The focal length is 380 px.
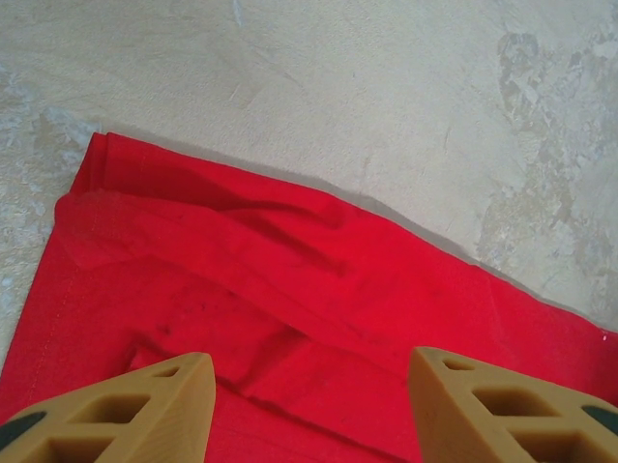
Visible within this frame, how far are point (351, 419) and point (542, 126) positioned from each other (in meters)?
0.292

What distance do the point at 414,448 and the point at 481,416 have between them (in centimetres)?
24.0

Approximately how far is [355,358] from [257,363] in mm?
64

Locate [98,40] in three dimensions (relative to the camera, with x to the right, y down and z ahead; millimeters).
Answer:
(-94, -85, 164)

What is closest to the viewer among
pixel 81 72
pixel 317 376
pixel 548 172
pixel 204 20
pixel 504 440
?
pixel 504 440

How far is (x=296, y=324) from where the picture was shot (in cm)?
21.3

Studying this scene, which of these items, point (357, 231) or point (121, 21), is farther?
point (357, 231)

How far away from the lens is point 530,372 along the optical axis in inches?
12.78

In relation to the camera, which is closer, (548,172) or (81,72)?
(81,72)

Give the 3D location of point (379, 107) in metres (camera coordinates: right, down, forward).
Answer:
(0.045, -0.080, 0.242)

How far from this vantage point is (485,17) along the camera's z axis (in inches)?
11.35

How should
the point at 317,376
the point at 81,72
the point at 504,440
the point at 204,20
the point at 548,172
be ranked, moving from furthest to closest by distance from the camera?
the point at 548,172 → the point at 317,376 → the point at 204,20 → the point at 81,72 → the point at 504,440

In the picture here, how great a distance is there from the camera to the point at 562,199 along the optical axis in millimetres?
351

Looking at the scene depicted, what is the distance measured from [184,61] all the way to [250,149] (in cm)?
5.3

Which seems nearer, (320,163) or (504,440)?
(504,440)

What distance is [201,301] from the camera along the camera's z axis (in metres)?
0.189

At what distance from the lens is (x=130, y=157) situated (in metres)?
0.166

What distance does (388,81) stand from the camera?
9.64 inches

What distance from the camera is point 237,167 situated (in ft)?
0.635

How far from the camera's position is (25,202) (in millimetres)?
154

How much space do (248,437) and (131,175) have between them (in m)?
0.148

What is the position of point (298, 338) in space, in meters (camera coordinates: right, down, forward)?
(-0.006, 0.061, 0.215)
